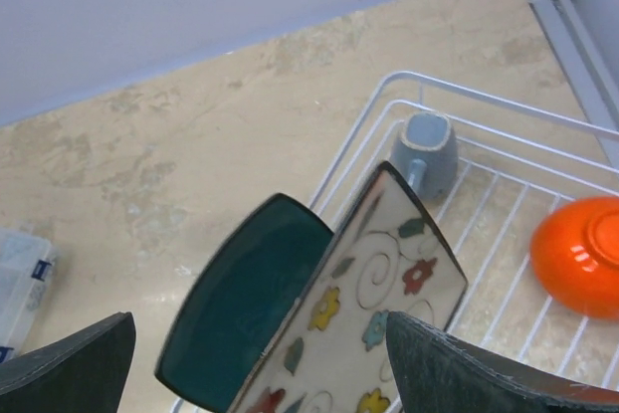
Side of the gripper the orange bowl @ (605, 240) is on (as seen in the image): right
To line up with the flowered square plate @ (315, 396), the gripper should sidestep right.
Left/right direction to push the dark teal plate @ (248, 287) to the orange bowl @ (605, 240): right.
To get to the spot where the white dish rack @ (532, 159) is, the flowered square plate @ (315, 396) should go, by the camera's axes, 253 mm to the right, 190 mm up and 150 mm forward.
